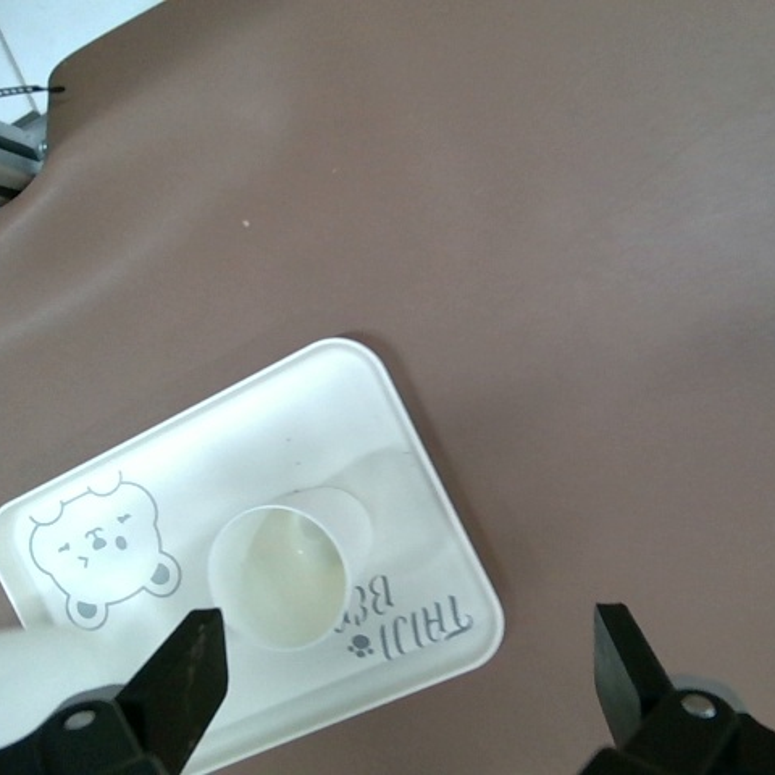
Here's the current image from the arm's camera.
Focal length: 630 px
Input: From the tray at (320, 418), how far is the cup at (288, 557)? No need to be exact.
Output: Around 87 mm
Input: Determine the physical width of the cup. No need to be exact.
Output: Around 88 mm
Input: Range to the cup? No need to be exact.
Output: Around 383 mm
